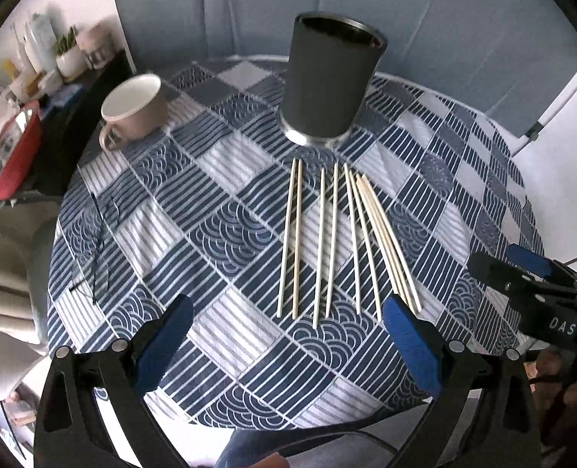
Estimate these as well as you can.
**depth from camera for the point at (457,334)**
Estimated at 0.243 m.

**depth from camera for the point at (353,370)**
Estimated at 0.220 m.

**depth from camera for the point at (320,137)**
Estimated at 0.306 m.

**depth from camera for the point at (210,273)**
Estimated at 0.240 m.

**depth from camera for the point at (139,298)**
Estimated at 0.218 m.

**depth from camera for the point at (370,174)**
Estimated at 0.309 m.

